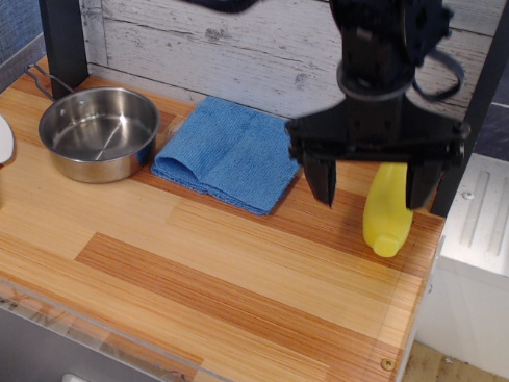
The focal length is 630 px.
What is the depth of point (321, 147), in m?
0.390
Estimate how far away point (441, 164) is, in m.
0.366
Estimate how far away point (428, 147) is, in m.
0.369
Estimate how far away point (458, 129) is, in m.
0.358
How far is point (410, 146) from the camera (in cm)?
38.1
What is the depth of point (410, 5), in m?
0.281
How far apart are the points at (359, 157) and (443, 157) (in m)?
0.048
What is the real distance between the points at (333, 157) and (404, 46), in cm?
10.6
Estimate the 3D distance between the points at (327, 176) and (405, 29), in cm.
12.5
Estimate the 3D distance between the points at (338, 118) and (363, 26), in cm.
8.1
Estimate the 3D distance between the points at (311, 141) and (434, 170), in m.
0.073
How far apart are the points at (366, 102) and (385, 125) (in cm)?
3.0
